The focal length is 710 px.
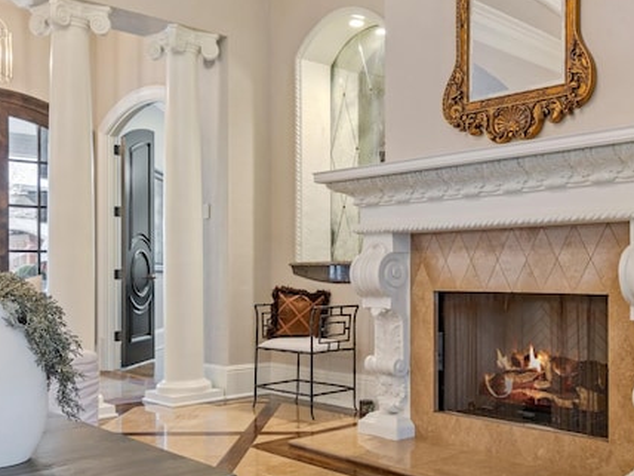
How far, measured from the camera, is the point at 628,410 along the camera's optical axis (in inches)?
110

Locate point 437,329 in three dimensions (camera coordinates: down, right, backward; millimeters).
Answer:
(470, 618, -3603)

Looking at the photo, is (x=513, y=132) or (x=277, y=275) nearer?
(x=513, y=132)

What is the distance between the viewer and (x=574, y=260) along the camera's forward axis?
3015 millimetres

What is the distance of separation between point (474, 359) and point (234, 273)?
2.25 m

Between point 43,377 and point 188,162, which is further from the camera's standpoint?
point 188,162

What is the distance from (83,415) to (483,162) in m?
1.96

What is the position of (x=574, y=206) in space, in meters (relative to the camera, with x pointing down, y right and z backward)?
(-0.13, 1.05, -2.87)

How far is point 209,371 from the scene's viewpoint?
5.32 metres

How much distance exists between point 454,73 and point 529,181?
2.41ft

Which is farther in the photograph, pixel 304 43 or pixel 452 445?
pixel 304 43

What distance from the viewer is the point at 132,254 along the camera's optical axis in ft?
23.2

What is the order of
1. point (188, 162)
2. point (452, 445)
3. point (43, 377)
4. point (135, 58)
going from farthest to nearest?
point (135, 58) → point (188, 162) → point (452, 445) → point (43, 377)

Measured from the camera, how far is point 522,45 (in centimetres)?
317

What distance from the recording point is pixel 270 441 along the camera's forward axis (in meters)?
3.87

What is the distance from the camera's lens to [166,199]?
5.19 meters

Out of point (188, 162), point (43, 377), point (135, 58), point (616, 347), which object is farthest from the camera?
point (135, 58)

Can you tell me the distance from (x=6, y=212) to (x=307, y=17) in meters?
3.42

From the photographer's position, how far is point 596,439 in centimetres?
290

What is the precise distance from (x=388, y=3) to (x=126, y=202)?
13.0 feet

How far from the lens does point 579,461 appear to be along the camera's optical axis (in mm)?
2933

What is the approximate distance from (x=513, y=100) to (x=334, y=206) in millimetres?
2342

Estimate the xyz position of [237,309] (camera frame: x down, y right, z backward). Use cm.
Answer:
(52, -58, -528)
